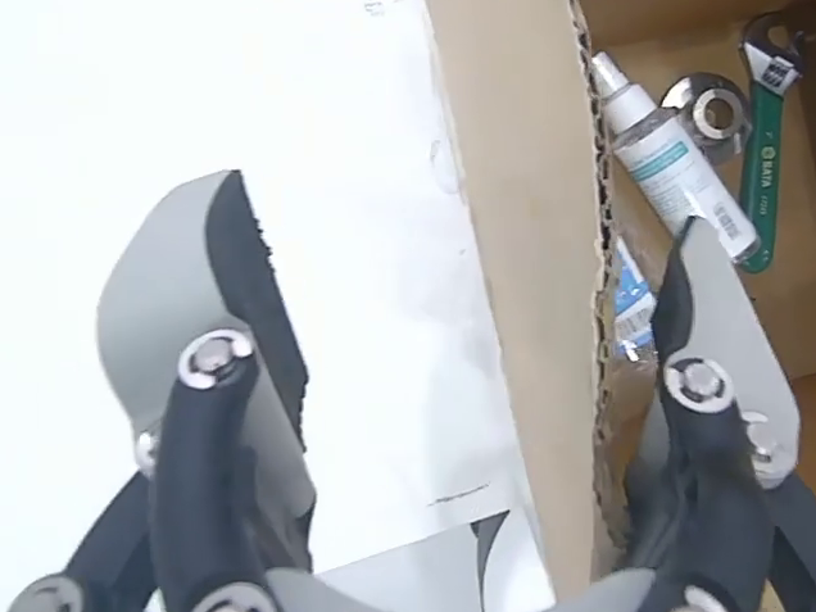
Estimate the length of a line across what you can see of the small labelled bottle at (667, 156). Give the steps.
Real size ≈ 3.7 cm
Edge pixels: (633, 179), (692, 140)
Size in pixels = √((692 − 633)² + (179 − 140)²) = 71 px
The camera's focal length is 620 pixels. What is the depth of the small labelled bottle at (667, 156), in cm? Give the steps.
Depth = focal length × real size ÷ size in pixels = 620 × 3.7 ÷ 71 = 32.3 cm
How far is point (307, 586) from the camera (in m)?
0.062
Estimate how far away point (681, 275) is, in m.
0.120
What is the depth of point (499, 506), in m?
0.338
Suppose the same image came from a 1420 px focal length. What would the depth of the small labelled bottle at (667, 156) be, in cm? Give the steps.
Depth = focal length × real size ÷ size in pixels = 1420 × 3.7 ÷ 71 = 74.0 cm
